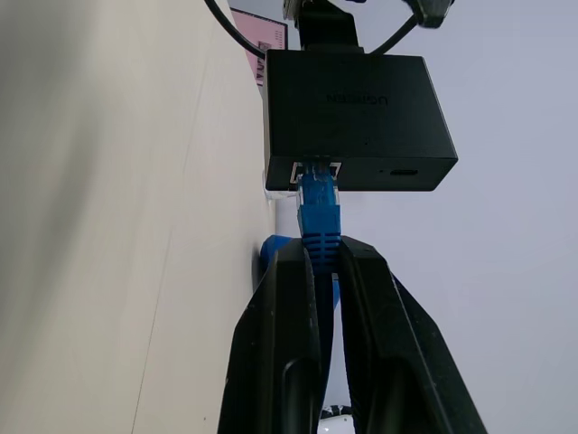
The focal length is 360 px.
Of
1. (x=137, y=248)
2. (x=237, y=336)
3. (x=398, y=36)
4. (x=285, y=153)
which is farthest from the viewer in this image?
(x=137, y=248)

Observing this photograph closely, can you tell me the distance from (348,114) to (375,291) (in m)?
0.063

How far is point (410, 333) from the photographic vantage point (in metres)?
0.060

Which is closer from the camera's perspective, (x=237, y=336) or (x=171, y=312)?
(x=237, y=336)

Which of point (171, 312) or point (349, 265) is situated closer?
point (349, 265)

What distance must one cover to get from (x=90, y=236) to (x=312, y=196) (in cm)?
14.7

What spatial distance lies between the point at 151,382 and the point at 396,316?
0.230 meters

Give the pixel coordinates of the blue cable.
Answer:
[320, 217]

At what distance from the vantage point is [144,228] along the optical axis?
257 mm

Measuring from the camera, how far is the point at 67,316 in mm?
170

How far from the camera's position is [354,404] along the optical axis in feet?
0.226

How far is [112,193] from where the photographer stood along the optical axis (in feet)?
0.716

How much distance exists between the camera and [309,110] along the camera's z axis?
4.32 inches

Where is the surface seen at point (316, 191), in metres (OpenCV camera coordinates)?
(0.010, -0.007, 0.101)

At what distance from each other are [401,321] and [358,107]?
7.3cm

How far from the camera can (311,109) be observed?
11.0cm

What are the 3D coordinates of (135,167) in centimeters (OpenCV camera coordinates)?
(-10.3, -3.4, 25.2)

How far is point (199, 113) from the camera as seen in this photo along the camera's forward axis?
40.4cm
